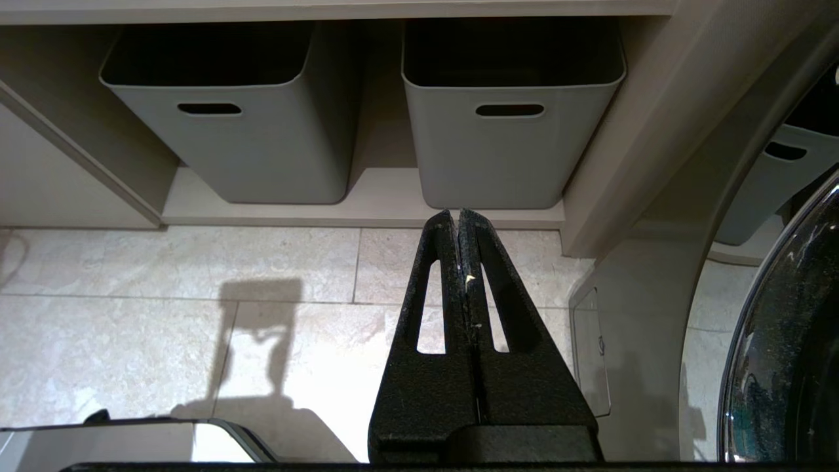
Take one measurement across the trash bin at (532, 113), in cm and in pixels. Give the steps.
Physical size: about 22.5 cm
Edges: (409, 113), (602, 113)
Size in the image = 602 - 409 = 193 px
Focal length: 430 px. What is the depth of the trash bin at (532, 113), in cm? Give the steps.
Depth = focal length * physical size / size in the image = 430 * 22.5 / 193 = 50.1 cm
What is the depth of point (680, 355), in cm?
34.3
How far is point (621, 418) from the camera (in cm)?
46.2
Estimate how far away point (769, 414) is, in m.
0.264
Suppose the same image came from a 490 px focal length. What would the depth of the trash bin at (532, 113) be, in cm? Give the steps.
Depth = focal length * physical size / size in the image = 490 * 22.5 / 193 = 57.1 cm
